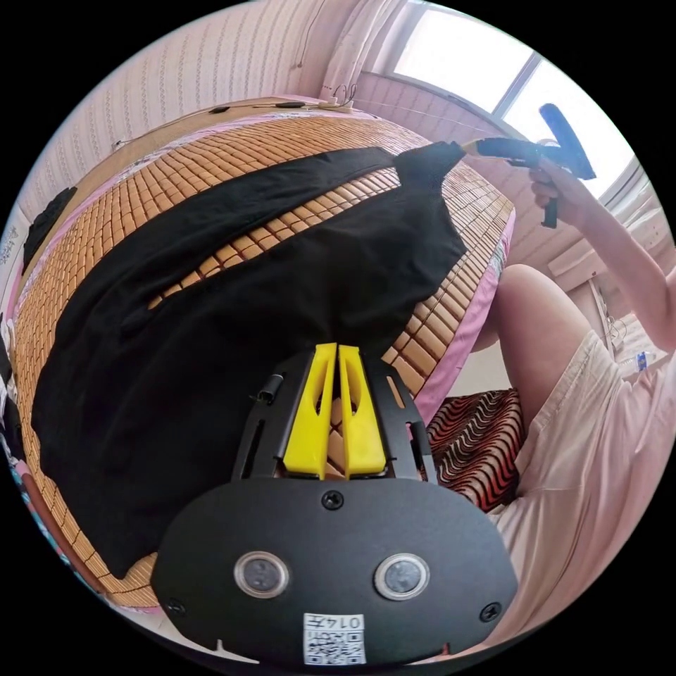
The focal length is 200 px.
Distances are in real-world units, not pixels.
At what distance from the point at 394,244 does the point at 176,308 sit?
11.54 inches

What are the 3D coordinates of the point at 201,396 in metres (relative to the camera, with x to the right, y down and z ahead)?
(-0.128, 0.047, 0.154)

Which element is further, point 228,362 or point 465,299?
point 465,299

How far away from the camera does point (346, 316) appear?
0.214 m

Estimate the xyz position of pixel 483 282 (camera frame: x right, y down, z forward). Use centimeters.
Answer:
(28.2, -12.1, 31.9)

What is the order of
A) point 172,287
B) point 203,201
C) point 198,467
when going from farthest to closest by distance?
1. point 203,201
2. point 172,287
3. point 198,467

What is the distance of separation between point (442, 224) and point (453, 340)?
260mm

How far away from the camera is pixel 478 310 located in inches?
11.75

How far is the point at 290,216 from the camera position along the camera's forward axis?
26.1cm

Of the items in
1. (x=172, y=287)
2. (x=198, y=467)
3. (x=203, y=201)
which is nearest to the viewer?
(x=198, y=467)

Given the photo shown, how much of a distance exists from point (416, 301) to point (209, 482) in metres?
0.306

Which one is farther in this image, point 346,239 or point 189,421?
point 346,239

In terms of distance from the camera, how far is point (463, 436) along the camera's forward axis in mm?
314

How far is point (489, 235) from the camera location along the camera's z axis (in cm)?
40.2

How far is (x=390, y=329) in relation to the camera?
0.736 feet

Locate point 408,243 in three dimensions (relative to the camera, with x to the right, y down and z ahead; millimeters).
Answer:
(107, -158, 276)

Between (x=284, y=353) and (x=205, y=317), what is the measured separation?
0.302 feet

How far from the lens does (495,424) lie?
0.897 ft

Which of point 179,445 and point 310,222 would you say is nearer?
point 179,445

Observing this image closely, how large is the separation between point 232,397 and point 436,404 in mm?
239

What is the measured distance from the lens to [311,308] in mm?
204

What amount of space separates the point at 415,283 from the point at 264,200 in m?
0.275

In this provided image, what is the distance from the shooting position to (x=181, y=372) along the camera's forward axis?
153 millimetres
